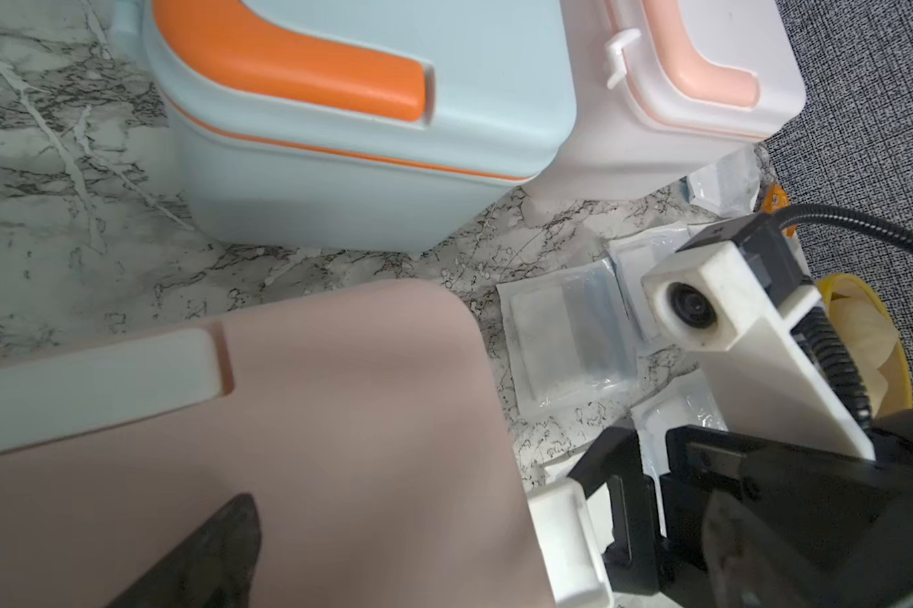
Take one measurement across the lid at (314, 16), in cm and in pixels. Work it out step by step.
Real span: about 14.3 cm
Opposite edges: (154, 16), (560, 16)
Apparent span = 560 - 154 = 406 px
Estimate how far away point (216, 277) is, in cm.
23.9
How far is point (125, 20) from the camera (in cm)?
13.2
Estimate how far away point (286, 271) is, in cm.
25.7
